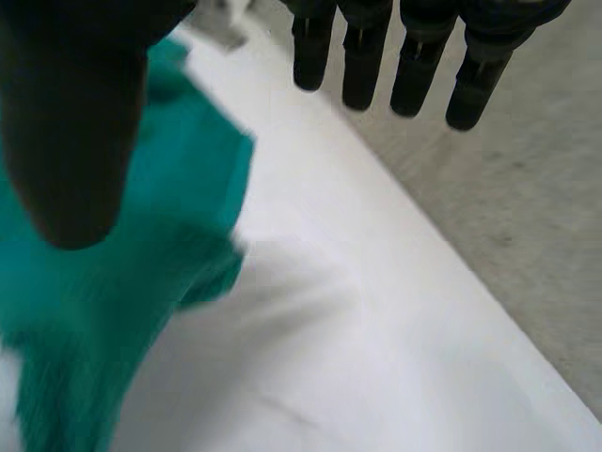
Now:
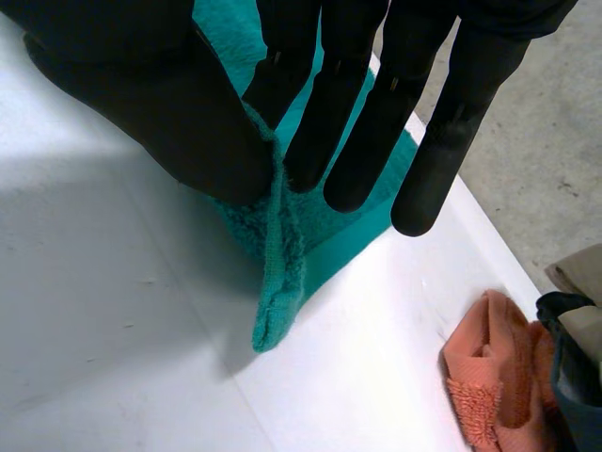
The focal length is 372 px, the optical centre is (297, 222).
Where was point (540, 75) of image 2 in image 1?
[583, 234]
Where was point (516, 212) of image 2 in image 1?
[583, 363]
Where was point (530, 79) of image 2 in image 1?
[573, 237]
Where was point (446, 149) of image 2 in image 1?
moved
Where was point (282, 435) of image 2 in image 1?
out of view
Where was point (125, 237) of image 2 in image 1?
out of view
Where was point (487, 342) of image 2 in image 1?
out of view
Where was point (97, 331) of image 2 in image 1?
out of view
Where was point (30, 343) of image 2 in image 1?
out of view
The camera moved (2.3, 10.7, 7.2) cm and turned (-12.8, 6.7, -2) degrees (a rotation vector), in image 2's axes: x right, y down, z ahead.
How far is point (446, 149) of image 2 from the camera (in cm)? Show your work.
Same point in image 1: it moved, so can't triangulate
Depth by eye ≈ 11.4 cm
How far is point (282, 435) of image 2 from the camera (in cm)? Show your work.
Same point in image 1: out of view, so can't triangulate
Depth by eye ≈ 12.2 cm
